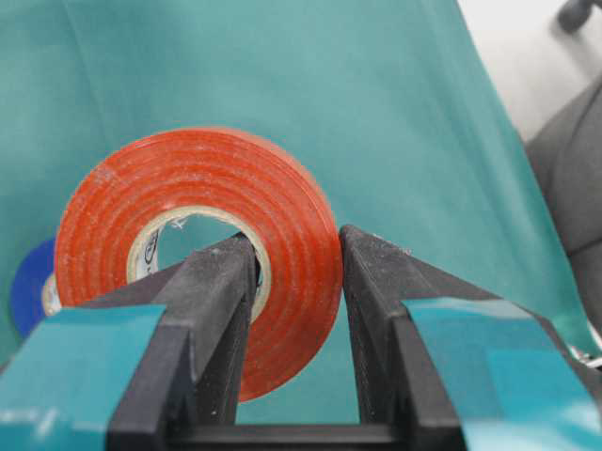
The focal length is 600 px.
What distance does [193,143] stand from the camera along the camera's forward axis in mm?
142

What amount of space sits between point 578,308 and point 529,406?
0.32m

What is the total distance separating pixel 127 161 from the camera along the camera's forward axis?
143 mm

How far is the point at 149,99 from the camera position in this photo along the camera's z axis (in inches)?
15.15

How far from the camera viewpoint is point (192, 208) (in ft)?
0.48

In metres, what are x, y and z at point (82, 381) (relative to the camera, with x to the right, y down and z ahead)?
(-0.027, 0.021, 0.077)

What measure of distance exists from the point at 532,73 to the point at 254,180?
41.96 inches

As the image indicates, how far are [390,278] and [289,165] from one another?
41 millimetres

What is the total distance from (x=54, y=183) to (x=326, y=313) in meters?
0.29

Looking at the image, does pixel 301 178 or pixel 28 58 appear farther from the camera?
pixel 28 58

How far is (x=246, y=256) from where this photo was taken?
0.455ft

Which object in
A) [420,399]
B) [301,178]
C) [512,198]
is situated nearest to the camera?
[420,399]

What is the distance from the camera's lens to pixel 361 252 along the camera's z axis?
13.9 centimetres

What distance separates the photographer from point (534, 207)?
36.7cm

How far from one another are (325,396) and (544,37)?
0.95 meters

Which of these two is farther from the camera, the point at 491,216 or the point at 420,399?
the point at 491,216

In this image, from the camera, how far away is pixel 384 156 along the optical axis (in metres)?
0.38

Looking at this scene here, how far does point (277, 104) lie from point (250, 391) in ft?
0.83

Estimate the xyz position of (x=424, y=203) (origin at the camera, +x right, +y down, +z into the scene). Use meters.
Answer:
(0.082, -0.011, 0.371)

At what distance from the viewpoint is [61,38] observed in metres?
0.39

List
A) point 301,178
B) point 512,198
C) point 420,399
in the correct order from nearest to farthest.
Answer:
point 420,399, point 301,178, point 512,198

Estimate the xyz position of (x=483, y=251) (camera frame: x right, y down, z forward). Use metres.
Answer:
(0.117, 0.019, 0.367)

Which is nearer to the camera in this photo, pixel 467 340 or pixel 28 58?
pixel 467 340
